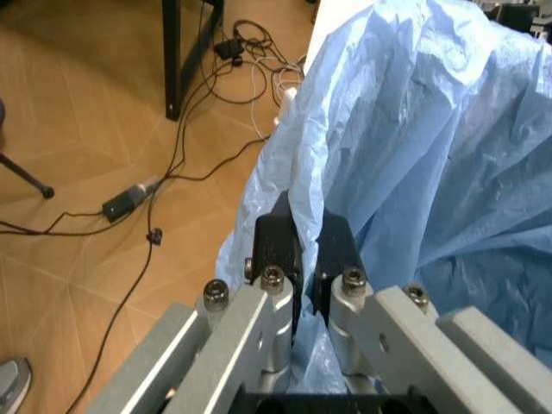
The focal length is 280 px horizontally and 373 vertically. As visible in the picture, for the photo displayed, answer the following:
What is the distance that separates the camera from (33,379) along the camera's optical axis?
731mm

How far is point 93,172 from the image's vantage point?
1.043 m

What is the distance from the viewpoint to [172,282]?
36.85 inches

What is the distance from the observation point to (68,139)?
107.8 centimetres

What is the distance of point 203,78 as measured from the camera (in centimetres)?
143.6

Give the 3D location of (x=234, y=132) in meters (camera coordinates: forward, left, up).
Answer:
(1.323, 0.195, 0.265)

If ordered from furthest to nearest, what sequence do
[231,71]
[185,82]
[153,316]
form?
[231,71]
[185,82]
[153,316]

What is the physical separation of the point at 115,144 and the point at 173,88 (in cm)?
29.2

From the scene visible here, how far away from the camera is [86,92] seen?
1.203 m

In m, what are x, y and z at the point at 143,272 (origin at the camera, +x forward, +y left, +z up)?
(0.925, 0.440, -0.165)

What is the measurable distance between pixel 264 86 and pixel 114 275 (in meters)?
1.028

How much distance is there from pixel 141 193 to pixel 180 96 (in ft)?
1.268

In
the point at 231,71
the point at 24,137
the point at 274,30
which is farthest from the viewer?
the point at 274,30

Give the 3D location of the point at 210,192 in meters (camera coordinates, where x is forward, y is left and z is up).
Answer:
(1.135, 0.262, 0.044)

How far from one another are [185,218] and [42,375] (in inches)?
20.57

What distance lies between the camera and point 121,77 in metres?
1.299

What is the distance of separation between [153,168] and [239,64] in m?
0.718

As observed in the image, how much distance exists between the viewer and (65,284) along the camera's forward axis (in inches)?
33.42

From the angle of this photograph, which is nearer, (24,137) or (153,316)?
(153,316)

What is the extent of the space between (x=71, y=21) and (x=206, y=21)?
663 millimetres

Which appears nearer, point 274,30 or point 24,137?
point 24,137

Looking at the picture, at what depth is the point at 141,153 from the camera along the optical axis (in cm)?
113.6
